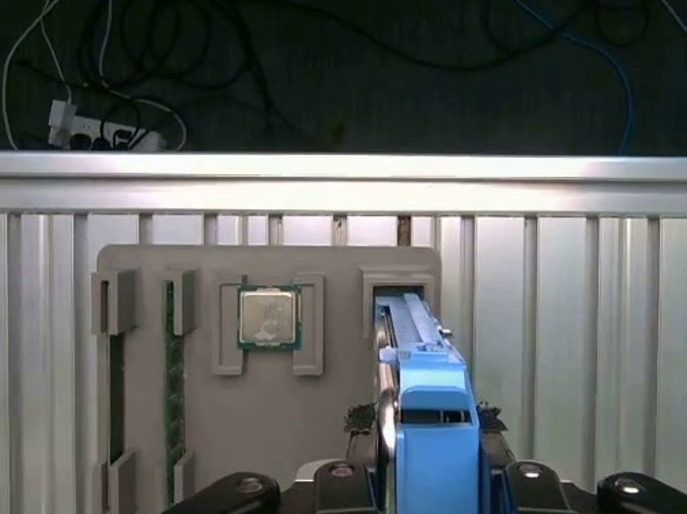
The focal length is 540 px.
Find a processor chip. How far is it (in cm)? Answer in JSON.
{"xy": [268, 309], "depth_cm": 31.1}
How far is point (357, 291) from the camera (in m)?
0.325
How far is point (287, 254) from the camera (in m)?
0.323
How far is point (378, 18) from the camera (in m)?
1.130
